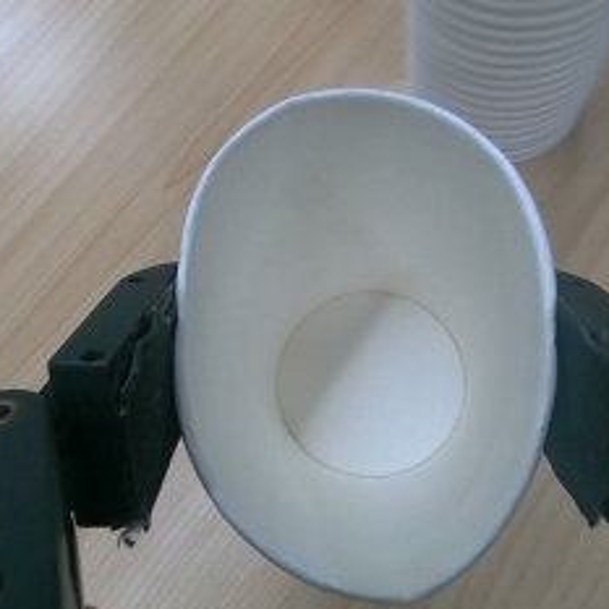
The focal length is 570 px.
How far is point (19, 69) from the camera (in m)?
0.293
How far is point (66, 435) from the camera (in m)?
0.075
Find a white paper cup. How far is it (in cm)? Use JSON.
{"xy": [364, 372], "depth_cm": 14.4}
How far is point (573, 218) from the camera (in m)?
0.220
